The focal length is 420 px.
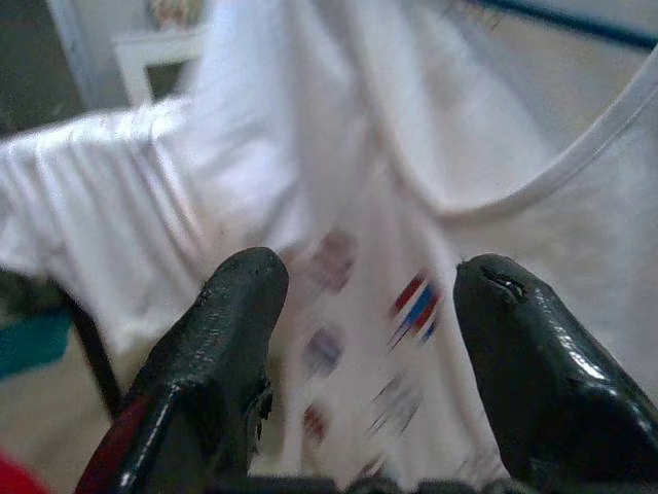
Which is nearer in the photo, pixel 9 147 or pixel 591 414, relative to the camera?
pixel 591 414

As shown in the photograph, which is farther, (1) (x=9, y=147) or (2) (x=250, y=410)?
(1) (x=9, y=147)

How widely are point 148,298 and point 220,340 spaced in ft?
1.786

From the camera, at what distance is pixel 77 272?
0.528 metres

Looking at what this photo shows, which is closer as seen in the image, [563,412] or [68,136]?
[563,412]

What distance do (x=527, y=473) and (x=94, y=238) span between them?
1.833ft

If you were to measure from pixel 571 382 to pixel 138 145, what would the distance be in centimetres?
49.9

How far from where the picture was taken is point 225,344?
64 millimetres

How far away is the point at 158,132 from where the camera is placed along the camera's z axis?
46.2 centimetres

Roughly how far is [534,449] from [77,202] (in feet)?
1.841

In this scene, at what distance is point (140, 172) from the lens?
480 mm

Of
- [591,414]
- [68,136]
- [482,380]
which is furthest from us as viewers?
[68,136]

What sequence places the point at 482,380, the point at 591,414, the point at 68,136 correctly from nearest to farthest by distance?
the point at 591,414 → the point at 482,380 → the point at 68,136

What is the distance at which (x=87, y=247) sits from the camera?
1.701 ft

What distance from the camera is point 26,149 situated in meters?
0.496

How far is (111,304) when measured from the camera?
0.544 meters

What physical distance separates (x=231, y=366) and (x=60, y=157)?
0.536 m

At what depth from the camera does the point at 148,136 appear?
46.5cm

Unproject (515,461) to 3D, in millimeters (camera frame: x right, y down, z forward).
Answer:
(31, 37, 72)

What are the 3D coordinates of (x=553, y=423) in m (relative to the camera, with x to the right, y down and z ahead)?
(0.033, 0.026, 0.062)

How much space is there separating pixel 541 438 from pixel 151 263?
21.24 inches

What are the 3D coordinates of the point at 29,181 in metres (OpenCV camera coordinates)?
(-0.368, -0.079, 0.503)

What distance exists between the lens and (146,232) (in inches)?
20.26
